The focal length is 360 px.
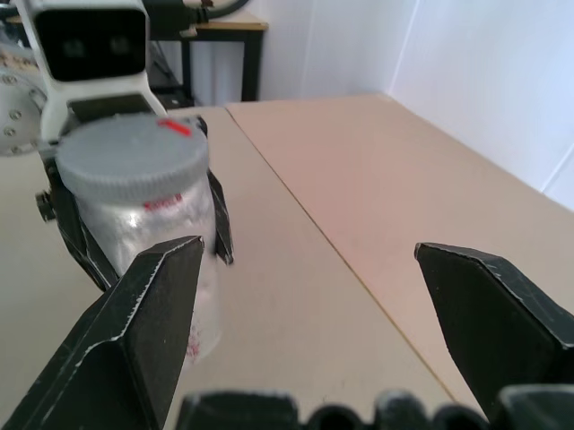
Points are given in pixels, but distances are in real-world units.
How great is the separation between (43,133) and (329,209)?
34.3cm

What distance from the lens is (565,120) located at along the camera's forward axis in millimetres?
540

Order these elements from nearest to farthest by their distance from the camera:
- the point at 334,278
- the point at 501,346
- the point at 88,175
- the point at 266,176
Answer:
the point at 501,346 < the point at 88,175 < the point at 334,278 < the point at 266,176

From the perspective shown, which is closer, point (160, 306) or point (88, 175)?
point (160, 306)

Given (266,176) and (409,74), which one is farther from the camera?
(409,74)

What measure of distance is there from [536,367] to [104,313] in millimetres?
76

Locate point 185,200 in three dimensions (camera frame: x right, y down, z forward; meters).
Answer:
(-0.035, -0.005, 0.128)

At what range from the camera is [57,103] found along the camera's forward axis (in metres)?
0.16

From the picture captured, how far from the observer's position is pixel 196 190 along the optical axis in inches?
5.20

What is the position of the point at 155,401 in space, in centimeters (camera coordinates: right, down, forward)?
(-2.4, 3.6, 6.7)

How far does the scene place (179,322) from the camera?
3.27 inches

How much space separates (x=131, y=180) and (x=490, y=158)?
706mm

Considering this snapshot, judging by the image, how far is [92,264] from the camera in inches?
5.21

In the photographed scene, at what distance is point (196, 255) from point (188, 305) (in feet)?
0.05

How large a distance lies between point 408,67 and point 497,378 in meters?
0.84

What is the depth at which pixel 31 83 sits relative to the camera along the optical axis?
0.20 meters

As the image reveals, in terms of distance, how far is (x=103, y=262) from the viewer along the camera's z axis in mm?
133

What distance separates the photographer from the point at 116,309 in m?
0.06

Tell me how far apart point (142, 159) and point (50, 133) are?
0.255 feet

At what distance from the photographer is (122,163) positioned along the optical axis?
119 mm

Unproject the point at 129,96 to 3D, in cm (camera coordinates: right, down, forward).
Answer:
(-7.6, -6.0, 17.7)

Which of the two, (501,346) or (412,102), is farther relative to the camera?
(412,102)

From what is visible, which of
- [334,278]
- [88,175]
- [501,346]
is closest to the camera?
[501,346]
